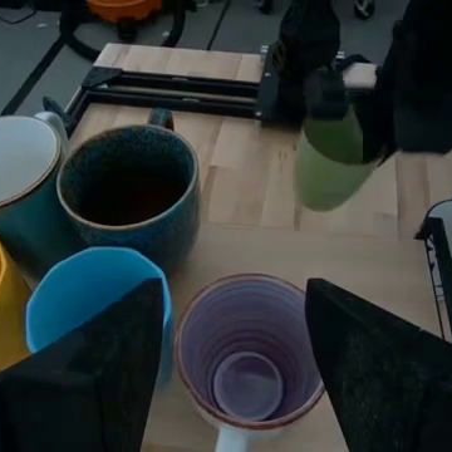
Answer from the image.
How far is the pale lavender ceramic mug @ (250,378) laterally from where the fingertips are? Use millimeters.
Taken left-right from the claw, the pale lavender ceramic mug @ (250,378) is located 22 millimeters right.
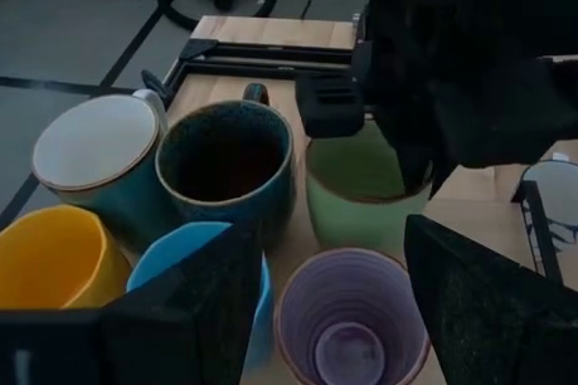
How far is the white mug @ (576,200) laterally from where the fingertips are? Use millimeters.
Taken left-right from the claw, the white mug @ (576,200) is located 273 millimeters right.
